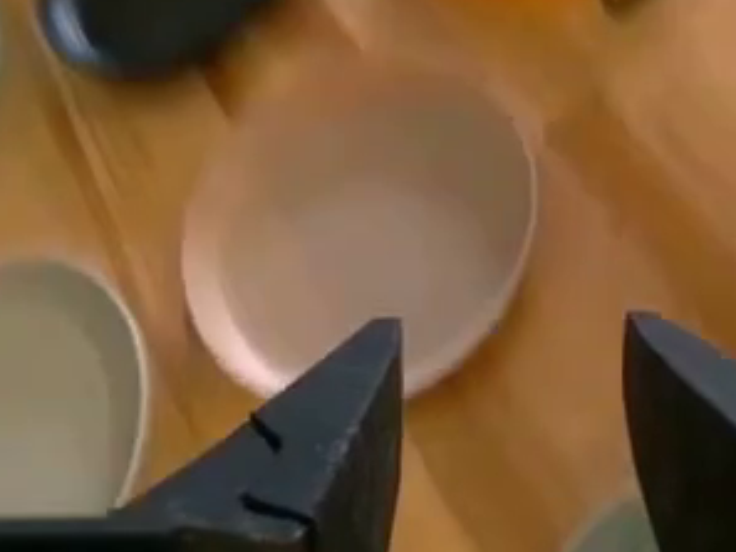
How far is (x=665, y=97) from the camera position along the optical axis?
1.209ft

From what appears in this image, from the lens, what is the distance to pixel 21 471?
1.454 ft

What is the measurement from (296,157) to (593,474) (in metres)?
0.23

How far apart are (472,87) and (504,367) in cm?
14.9

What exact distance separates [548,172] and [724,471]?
32.0 centimetres

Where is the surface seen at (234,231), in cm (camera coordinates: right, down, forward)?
(-7.1, -2.5, 44.4)

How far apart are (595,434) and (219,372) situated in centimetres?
19.0

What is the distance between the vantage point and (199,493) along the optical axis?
0.205ft

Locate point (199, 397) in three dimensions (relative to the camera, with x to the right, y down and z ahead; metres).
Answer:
(-0.084, 0.060, 0.419)

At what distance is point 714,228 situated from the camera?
13.44 inches

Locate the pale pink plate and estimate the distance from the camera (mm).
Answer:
(363, 228), 412 mm

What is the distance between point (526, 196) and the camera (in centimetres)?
38.1

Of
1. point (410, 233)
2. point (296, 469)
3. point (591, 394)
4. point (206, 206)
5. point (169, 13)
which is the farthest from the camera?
point (169, 13)

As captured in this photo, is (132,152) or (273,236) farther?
(132,152)

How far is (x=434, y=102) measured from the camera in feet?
1.38

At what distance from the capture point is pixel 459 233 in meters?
0.39

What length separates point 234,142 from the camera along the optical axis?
46.4 cm

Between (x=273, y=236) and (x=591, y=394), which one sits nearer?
(x=591, y=394)
